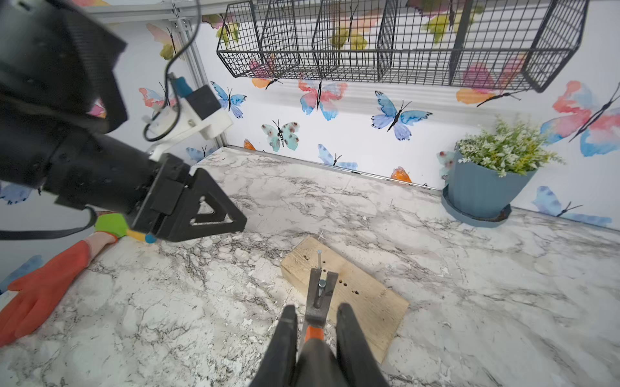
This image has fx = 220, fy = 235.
Work out how far pixel (435,151) is from the camera's viewpoint.
[A] 25 cm
[B] 55 cm
Answer: B
How far away does pixel (101,252) sit from the point where this was shot?
[A] 263 cm
[B] 84 cm
[C] 48 cm
[D] 149 cm
Answer: C
Let me know the depth of pixel (530,26).
[A] 159 cm
[B] 35 cm
[C] 75 cm
Answer: B
Report the depth value at pixel (510,170).
[A] 39 cm
[B] 68 cm
Answer: A
Give the depth of pixel (469,156) relative to the camera.
[A] 138 cm
[B] 245 cm
[C] 77 cm
[D] 44 cm
Answer: D
